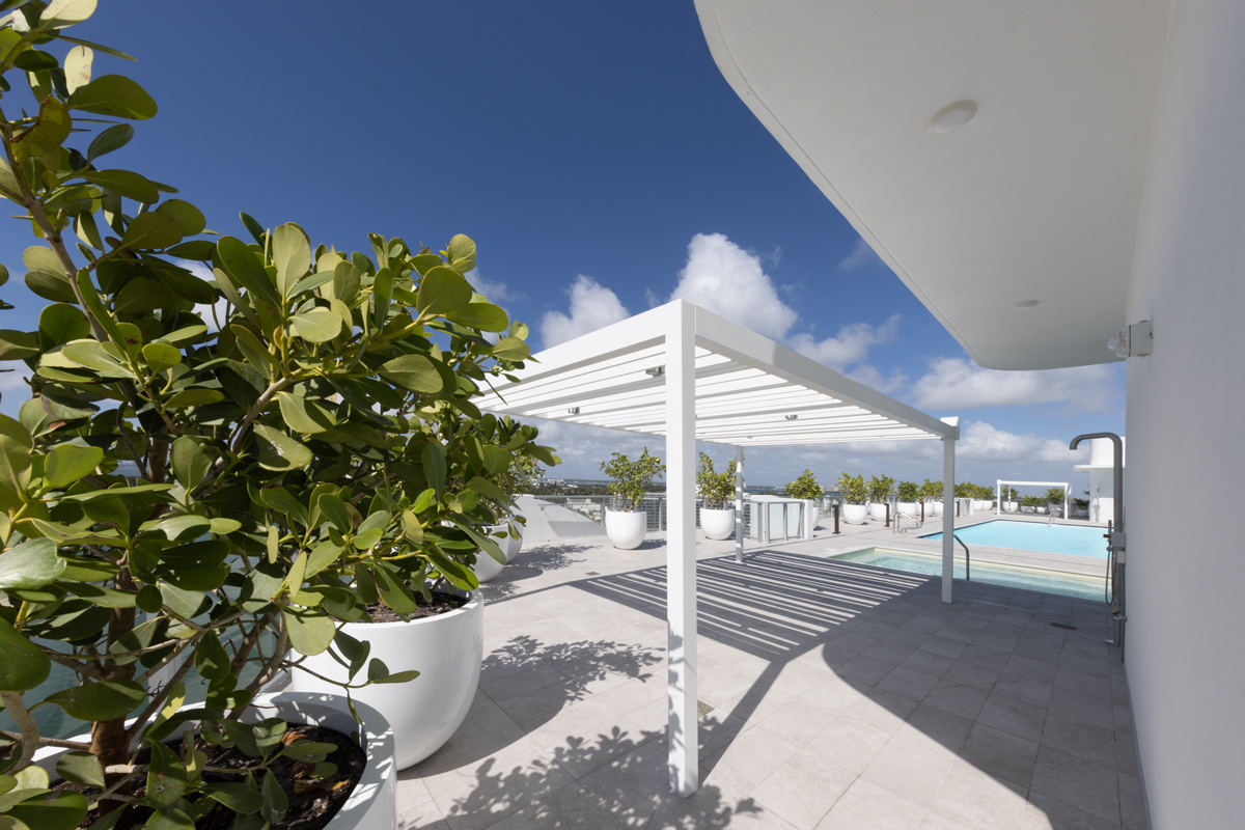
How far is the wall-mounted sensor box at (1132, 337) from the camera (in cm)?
253.3
